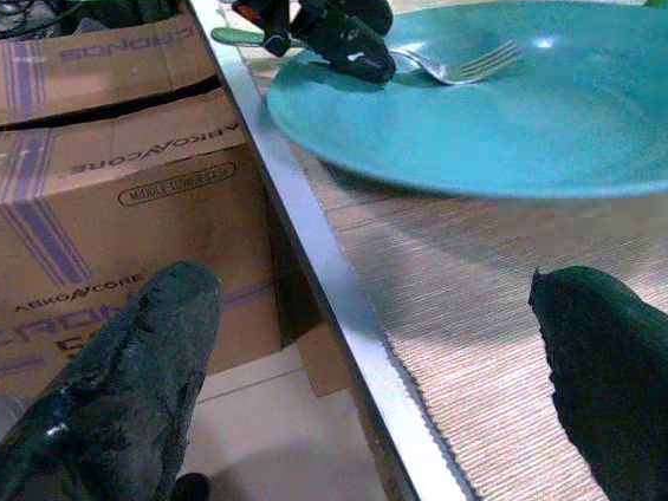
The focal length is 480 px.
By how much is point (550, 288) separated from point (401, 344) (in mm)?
98

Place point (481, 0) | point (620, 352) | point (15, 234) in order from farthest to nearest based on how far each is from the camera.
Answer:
point (15, 234)
point (481, 0)
point (620, 352)

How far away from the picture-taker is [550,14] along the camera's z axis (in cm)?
28.2

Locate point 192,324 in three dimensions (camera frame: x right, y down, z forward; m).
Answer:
(-0.025, 0.013, 0.084)

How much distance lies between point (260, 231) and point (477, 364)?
0.50 metres

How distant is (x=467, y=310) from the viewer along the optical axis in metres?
0.19

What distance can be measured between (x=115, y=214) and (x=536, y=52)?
1.511 ft

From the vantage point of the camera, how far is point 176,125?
57.2 cm

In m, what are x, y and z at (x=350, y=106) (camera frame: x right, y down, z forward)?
(0.009, -0.079, 0.265)

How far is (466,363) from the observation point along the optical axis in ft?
0.58

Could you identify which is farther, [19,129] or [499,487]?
[19,129]

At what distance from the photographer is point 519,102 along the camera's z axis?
270 mm

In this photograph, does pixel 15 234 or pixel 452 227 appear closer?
pixel 452 227

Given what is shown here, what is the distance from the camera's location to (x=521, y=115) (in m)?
0.26

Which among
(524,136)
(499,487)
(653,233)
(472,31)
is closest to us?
(499,487)

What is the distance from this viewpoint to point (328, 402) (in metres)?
0.84

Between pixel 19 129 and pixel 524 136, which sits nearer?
pixel 524 136

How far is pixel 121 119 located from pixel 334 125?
440mm

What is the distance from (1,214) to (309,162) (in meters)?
0.41

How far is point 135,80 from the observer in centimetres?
64.3

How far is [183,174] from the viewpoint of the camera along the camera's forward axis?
1.775ft

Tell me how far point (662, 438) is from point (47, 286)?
0.66 m

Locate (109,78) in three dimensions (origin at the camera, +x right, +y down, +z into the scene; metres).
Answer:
(-0.301, -0.231, 0.650)
